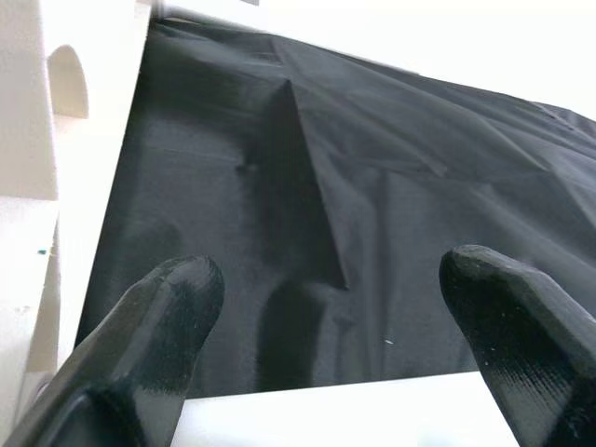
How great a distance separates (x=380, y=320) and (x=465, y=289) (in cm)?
14.9

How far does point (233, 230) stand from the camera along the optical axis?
258 mm

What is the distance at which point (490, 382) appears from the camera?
81 mm

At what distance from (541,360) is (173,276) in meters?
0.070

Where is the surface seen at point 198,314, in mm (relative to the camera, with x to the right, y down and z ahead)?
(-23, 21, 85)

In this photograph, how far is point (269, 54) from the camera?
48.2cm

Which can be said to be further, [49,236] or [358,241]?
[358,241]

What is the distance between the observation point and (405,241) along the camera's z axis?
291 mm

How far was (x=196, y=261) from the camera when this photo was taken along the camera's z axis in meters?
0.091

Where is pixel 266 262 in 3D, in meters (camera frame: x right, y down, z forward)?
(-0.022, 0.026, 0.246)

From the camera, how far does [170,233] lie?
238mm

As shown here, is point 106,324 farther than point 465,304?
No

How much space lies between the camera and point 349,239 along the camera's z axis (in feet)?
0.906

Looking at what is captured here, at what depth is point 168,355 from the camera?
6.9 cm

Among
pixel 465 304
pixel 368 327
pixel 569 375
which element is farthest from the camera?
pixel 368 327

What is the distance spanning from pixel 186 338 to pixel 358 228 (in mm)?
221
